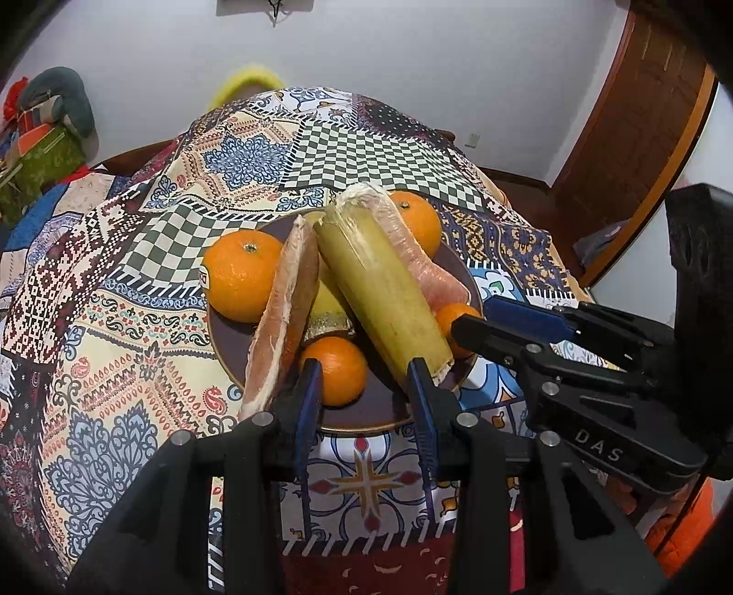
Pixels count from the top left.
<question>Of the patchwork tablecloth near <137, 366> and point <180, 250>, which is a longer way from the camera?</question>
<answer>point <180, 250></answer>
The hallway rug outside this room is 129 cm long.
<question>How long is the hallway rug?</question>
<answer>129 cm</answer>
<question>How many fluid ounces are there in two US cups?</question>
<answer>There are 16 US fluid ounces in two US cups.</answer>
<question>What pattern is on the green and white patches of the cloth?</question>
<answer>A checkerboard pattern</answer>
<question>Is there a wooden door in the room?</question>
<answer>Yes, on the right</answer>
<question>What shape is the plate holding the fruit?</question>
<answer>Round</answer>
<question>depth of point <585, 415>
Round it.</question>
<answer>6 cm</answer>
